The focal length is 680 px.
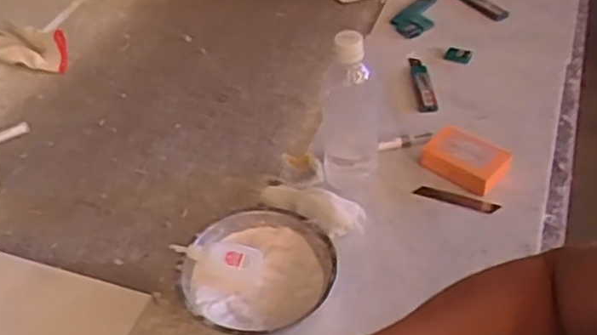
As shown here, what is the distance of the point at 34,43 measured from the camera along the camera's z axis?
3.645ft

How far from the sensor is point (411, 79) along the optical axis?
0.99 meters

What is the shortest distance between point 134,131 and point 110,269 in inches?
9.98

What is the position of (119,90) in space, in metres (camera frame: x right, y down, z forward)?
(-0.275, -0.118, 1.036)

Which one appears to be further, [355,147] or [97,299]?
[355,147]

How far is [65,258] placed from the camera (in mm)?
789

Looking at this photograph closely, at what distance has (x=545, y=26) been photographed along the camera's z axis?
3.526 feet

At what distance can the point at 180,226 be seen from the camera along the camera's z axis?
834 millimetres

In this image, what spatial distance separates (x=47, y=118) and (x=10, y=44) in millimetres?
191

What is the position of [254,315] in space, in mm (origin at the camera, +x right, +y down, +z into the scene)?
(-45, 149, 678)

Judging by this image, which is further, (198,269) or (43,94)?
(43,94)

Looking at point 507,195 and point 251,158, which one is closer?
point 507,195

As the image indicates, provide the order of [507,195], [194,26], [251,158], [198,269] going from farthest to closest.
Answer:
[194,26]
[251,158]
[507,195]
[198,269]

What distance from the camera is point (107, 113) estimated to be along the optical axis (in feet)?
3.28

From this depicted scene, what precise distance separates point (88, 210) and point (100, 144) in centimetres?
13.2

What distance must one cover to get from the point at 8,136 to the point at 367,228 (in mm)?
544

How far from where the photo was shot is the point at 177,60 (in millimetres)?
1102

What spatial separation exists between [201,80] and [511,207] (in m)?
0.51

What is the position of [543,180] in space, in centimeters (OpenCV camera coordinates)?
(30.3, 1.6, 84.0)

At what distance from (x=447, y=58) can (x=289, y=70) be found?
242 mm

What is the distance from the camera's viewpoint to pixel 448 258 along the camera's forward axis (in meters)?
0.76

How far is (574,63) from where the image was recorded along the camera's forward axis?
1.03 metres

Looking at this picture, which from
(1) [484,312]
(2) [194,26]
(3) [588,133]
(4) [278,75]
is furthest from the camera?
(3) [588,133]
